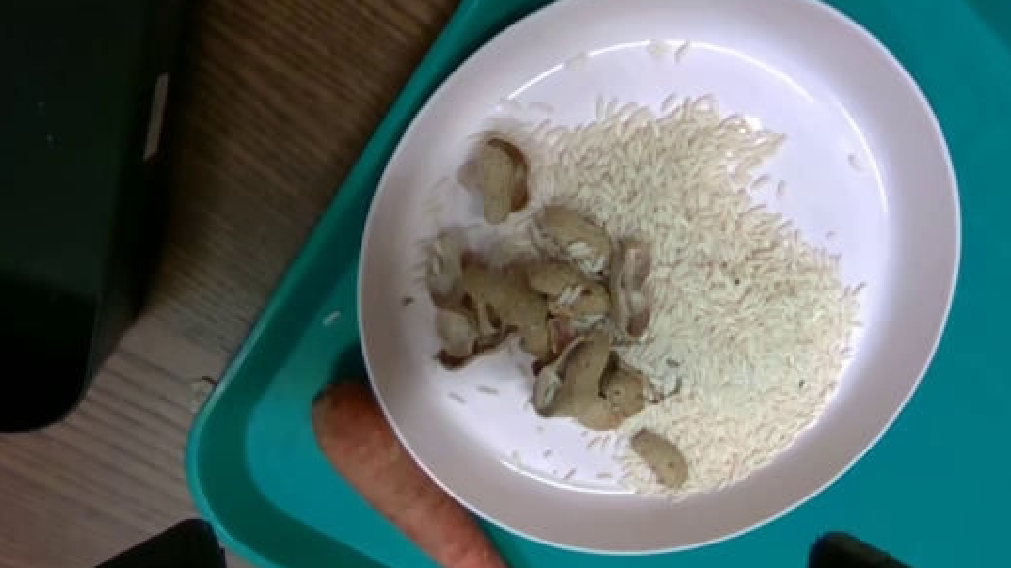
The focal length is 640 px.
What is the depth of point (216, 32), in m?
0.179
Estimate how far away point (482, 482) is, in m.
0.222
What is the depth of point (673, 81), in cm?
18.7
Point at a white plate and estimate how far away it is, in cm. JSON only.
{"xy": [796, 67], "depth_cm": 18.5}
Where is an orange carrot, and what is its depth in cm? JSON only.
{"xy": [361, 445], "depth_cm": 19.9}
